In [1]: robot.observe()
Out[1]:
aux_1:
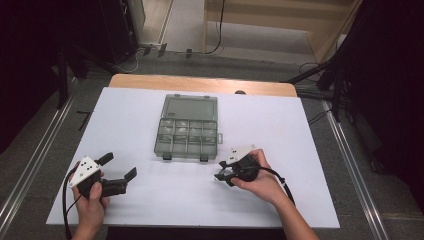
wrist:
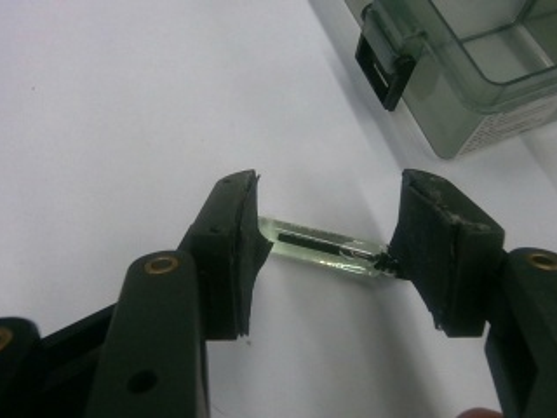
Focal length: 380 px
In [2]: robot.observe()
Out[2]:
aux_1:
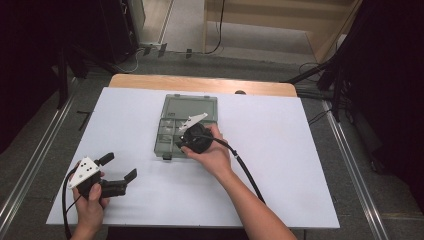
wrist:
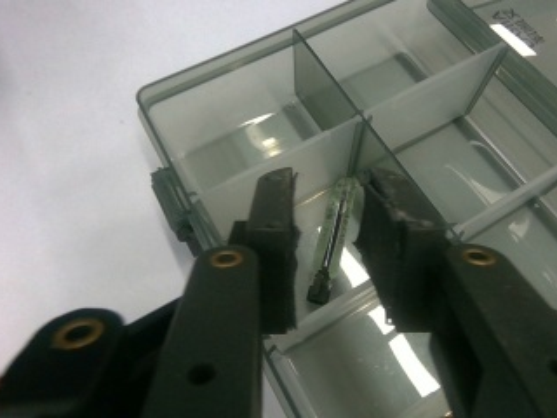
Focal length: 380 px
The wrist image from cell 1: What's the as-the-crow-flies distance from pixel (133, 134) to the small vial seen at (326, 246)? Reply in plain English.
Somewhere around 83 millimetres.
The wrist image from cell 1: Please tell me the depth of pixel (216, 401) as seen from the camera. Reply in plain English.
Close to 108 millimetres.
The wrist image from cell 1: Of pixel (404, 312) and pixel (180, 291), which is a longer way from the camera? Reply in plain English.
Pixel (404, 312) is farther.
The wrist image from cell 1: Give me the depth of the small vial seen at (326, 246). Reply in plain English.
I'd say 117 millimetres.
